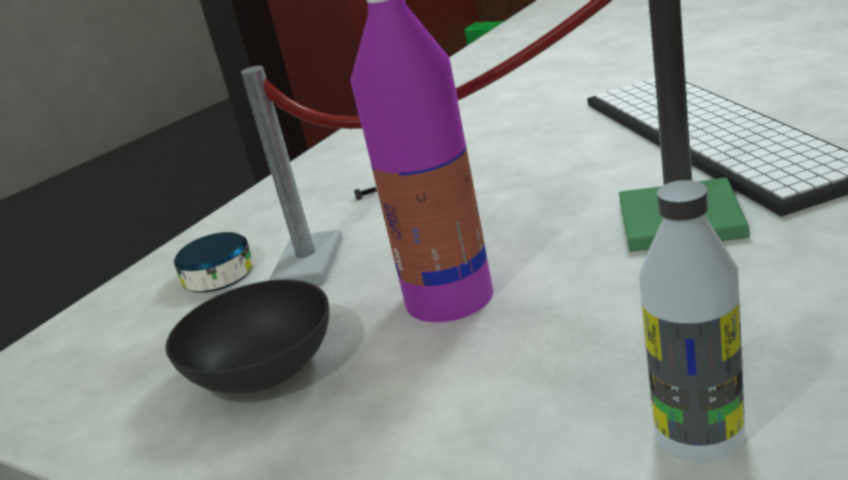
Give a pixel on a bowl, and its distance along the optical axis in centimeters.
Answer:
(250, 336), 86.1 centimeters

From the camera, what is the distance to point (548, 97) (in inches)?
52.34

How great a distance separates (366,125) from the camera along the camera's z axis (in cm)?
76.6

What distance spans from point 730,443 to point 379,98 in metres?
0.379

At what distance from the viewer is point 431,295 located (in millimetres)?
822

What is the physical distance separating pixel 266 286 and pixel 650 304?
42.0 centimetres

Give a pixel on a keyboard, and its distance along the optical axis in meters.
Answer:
(740,147), 1.004 meters

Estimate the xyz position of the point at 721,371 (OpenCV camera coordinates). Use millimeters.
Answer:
(193, 85, 577)

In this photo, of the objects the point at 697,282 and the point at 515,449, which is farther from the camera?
the point at 515,449

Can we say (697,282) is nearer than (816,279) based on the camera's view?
Yes

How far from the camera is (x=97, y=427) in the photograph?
2.598 ft

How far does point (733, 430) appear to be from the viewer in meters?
0.603

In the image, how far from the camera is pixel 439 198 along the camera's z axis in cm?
77.8

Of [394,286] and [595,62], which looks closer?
[394,286]

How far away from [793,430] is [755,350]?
0.097 m

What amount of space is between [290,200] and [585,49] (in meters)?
0.751

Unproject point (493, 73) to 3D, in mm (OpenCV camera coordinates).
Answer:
(67, -161, 861)

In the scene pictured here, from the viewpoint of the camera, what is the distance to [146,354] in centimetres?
88.9

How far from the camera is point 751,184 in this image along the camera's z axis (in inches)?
36.47
